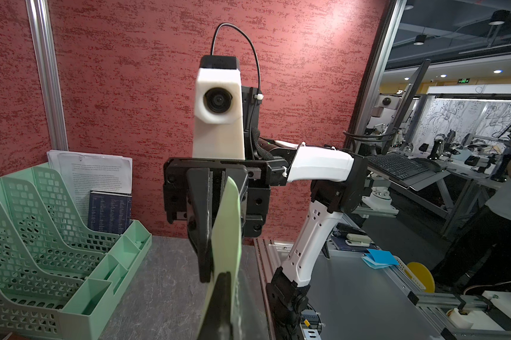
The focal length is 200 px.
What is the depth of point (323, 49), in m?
0.640
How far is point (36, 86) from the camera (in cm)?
59.4
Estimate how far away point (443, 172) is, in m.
0.771
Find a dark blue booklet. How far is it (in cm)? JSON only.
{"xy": [109, 204], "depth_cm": 66.9}
